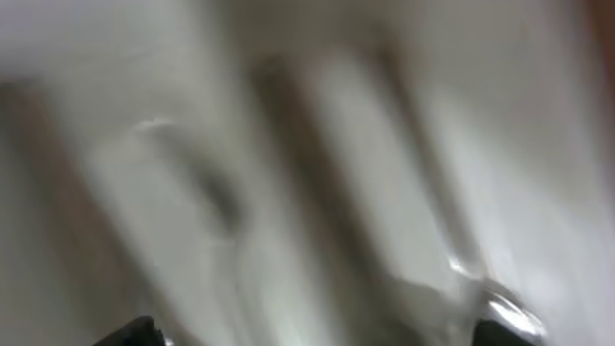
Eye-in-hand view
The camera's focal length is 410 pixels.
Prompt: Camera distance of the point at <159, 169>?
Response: 189 mm

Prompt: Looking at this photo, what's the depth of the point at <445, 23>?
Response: 190 mm

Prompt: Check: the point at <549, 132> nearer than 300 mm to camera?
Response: yes

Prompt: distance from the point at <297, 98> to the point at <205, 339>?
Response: 118 mm

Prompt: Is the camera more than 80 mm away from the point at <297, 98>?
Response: yes

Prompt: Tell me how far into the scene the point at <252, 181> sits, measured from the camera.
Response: 187 mm

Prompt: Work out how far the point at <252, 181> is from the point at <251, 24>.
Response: 68 mm

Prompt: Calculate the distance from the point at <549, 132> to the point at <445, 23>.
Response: 73 mm

